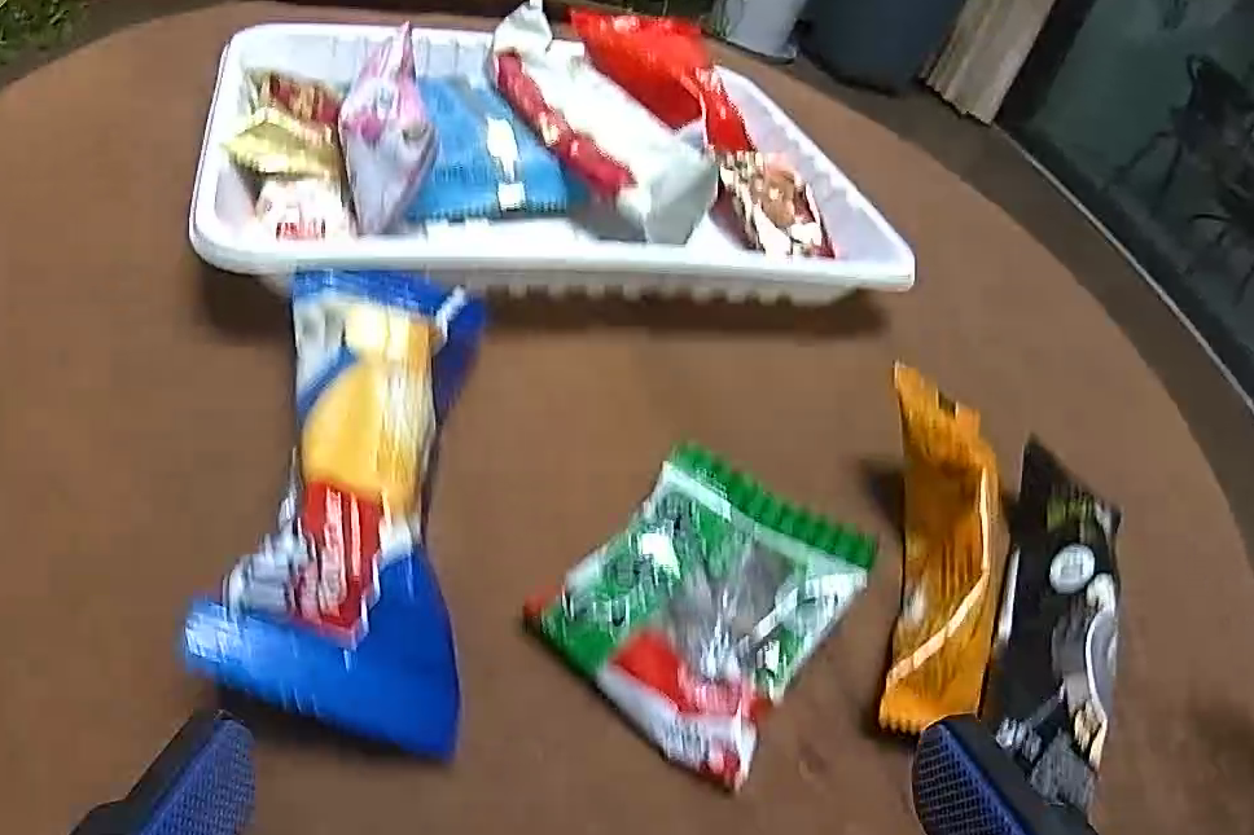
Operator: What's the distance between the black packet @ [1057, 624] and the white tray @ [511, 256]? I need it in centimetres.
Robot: 22.0 centimetres
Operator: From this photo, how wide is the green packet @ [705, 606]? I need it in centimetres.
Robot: 6.5 centimetres
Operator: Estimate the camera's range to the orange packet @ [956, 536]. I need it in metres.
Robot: 0.235 metres
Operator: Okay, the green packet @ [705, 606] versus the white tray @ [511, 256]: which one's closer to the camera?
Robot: the green packet
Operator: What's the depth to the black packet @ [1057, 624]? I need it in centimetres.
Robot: 21.5 centimetres
